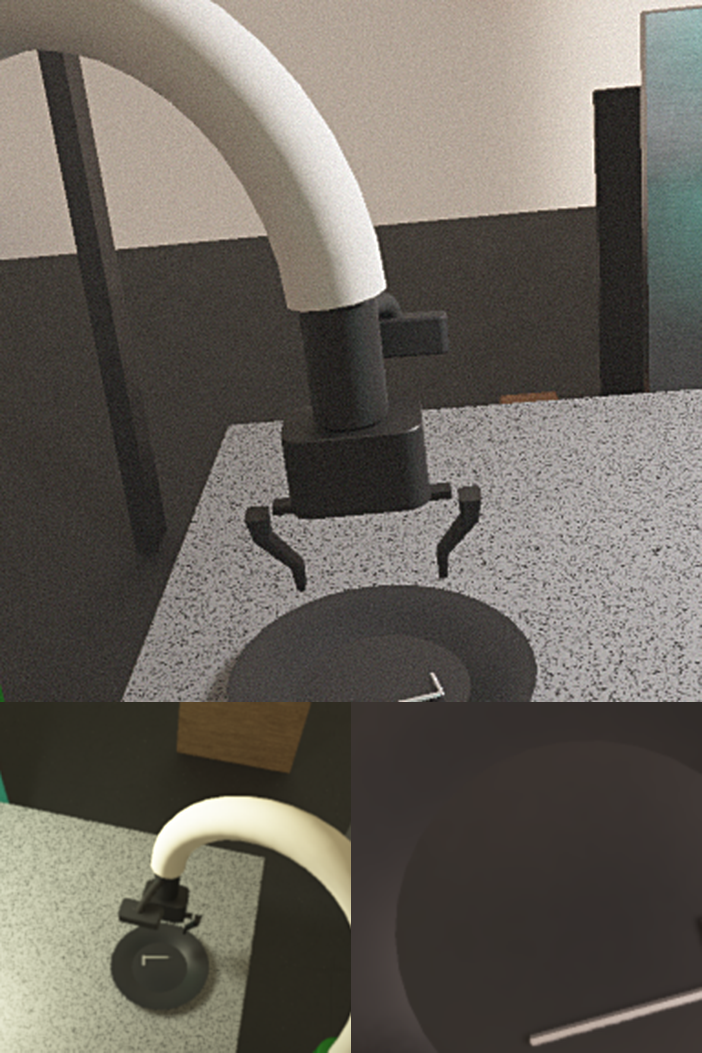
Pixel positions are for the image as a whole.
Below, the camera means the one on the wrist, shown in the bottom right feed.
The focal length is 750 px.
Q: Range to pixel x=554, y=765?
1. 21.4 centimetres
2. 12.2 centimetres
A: 1
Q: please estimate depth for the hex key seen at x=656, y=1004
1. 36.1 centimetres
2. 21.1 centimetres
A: 2
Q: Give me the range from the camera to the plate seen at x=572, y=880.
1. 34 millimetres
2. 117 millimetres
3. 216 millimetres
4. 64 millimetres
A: 3
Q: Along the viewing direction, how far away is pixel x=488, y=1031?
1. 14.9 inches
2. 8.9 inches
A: 2
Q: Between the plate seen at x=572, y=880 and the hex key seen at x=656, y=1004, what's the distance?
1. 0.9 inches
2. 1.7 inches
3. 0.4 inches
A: 2
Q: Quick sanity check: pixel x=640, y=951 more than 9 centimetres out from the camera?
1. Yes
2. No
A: 1
